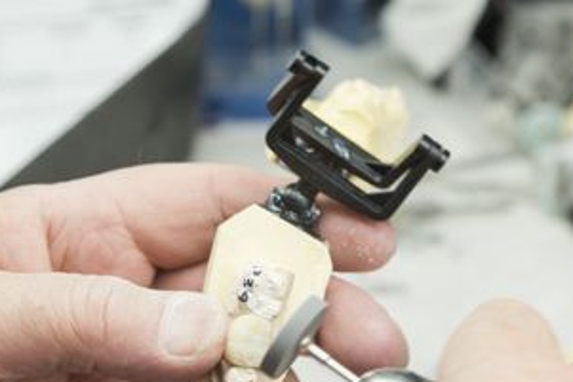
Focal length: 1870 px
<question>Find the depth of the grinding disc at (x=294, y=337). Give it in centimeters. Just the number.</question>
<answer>48.5</answer>
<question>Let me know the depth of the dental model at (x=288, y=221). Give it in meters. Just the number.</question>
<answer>0.513</answer>
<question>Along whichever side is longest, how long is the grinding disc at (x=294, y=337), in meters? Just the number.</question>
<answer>0.024</answer>
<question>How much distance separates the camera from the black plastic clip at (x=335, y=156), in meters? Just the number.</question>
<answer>0.501</answer>
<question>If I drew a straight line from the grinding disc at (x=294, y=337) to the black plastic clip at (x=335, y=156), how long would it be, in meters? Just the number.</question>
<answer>0.052</answer>
